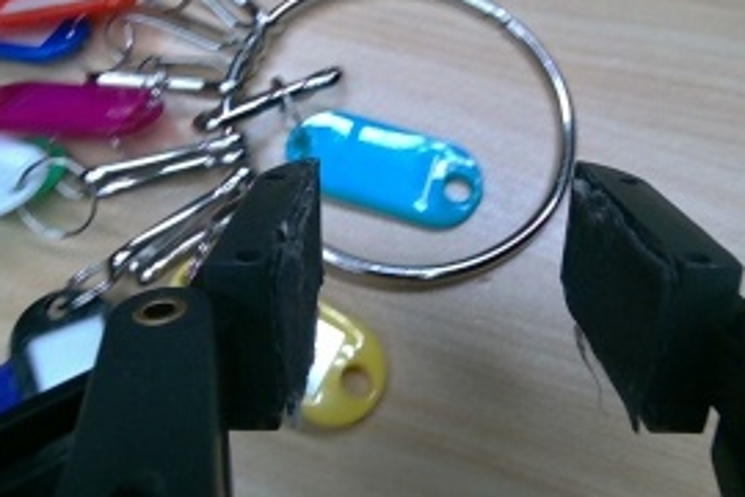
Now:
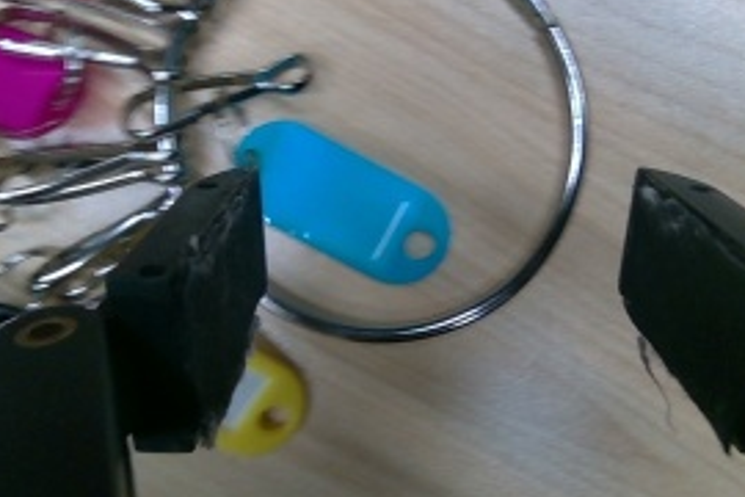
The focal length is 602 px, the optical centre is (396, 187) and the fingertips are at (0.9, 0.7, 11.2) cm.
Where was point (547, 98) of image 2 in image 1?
[525, 70]
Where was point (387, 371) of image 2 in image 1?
[450, 314]
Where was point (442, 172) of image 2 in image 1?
[462, 132]
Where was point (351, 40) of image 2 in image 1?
[366, 58]
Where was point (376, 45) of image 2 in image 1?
[385, 59]
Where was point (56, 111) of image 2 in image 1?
[142, 119]
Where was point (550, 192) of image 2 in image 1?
[553, 134]
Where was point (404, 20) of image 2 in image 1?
[402, 41]
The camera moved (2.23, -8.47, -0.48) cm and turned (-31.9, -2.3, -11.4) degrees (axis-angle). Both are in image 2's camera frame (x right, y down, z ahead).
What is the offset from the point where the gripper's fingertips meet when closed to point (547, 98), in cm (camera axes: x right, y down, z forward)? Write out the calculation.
Match in image 1: (525, 70)
Lens distortion: small
With the camera's turn undone = (525, 70) rotated by (31.9, 2.3, 11.4) degrees = (666, -327)
Shift in y = -327 − 98 = -425 px
Pixels from centre = -327 − 187 = -514 px
Depth = (focal length × move down − pixels from centre × move ahead) / shift = (602 × (-8.47) − (-514) × (-0.48)) / (-425) = (-5098.94 − 246.72) / (-425) = -5345.66 / (-425) = 12.6 cm
Right of the camera = (x − centre x) × depth / focal length = (547 − 396) × 12.6 / 602 = 3.2 cm
Down from the camera = (y − centre y) × depth / focal length = (98 − 187) × 12.6 / 602 = -1.9 cm
From the fingertips = (right, down, depth) − fingertips = (3.2, -1.9, 12.6) − (0.9, 0.7, 11.2) = (2.3, -2.6, 1.4) cm
Would closing now pinch that exact spot? no
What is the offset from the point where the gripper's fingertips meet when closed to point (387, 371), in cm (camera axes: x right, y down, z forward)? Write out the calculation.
Match in image 1: (450, 314)
Lens distortion: small
With the camera's turn undone = (450, 314) rotated by (31.9, 2.3, 11.4) degrees = (485, -18)
Shift in y = -18 − 371 = -389 px
Pixels from centre = -18 − 187 = -205 px
Depth = (focal length × move down − pixels from centre × move ahead) / shift = (602 × (-8.47) − (-205) × (-0.48)) / (-389) = (-5098.94 − 98.4) / (-389) = -5197.34 / (-389) = 13.4 cm
Right of the camera = (x − centre x) × depth / focal length = (387 − 396) × 13.4 / 602 = -0.2 cm
Down from the camera = (y − centre y) × depth / focal length = (371 − 187) × 13.4 / 602 = 4.1 cm
From the fingertips = (right, down, depth) − fingertips = (-0.2, 4.1, 13.4) − (0.9, 0.7, 11.2) = (-1.1, 3.4, 2.2) cm
Would closing now pinch that exact spot? no
